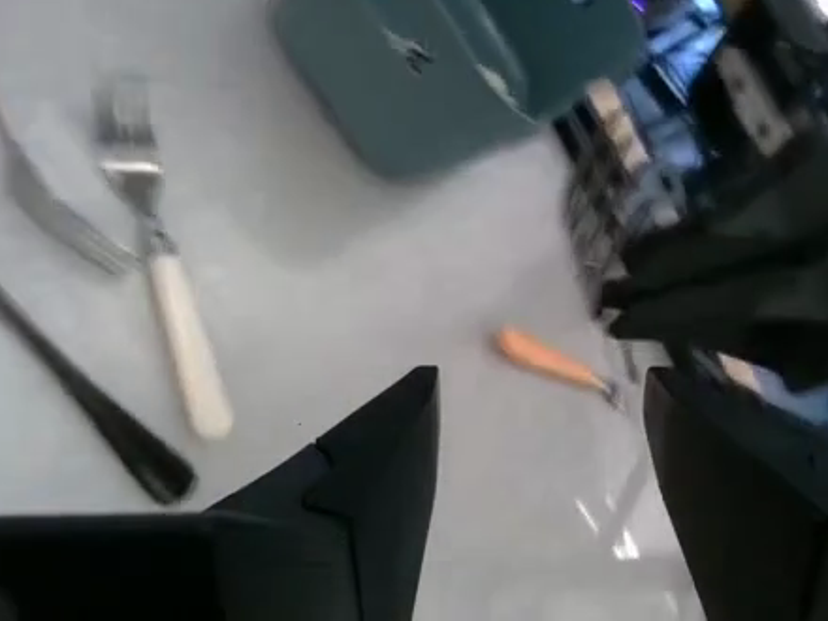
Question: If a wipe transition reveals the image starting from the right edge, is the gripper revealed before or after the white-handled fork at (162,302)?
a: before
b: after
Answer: a

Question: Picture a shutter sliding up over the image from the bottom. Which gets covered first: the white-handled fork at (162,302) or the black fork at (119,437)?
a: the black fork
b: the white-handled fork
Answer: a

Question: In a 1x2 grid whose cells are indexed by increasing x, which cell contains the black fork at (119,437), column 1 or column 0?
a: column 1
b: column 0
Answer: b

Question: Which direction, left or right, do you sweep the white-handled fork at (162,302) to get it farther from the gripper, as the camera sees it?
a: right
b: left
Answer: b

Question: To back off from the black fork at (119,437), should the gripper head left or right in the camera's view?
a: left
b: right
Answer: b

